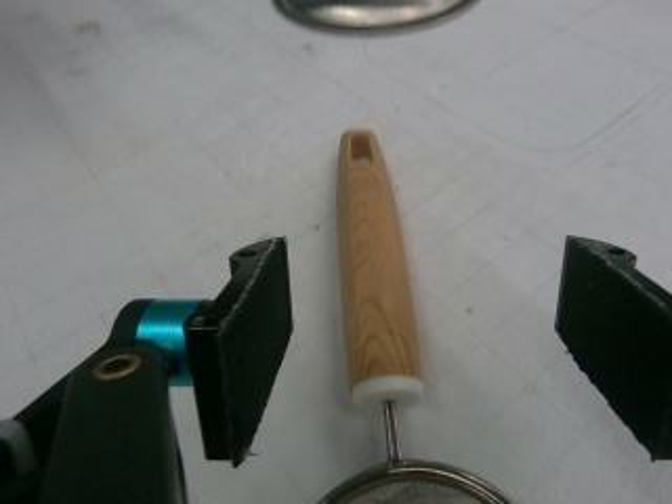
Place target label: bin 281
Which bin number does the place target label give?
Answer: Bin 281
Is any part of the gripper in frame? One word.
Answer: Yes
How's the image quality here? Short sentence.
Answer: It's a bit soft and dim, but the main shapes are easy to make out.
For this image, determine the depth of the surface at (45, 257). In millimeters, please. A rough figure will do.
Answer: 196 mm
Tell me the distance between the camera and the strainer at pixel (379, 278). In millimeters, please. A rough figure will do.
Answer: 143 mm
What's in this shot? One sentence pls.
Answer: A mesh strainer with a wood-look handle lies on a scuffed white surface between two black gripper fingers, with part of a shiny metal object at the top edge.
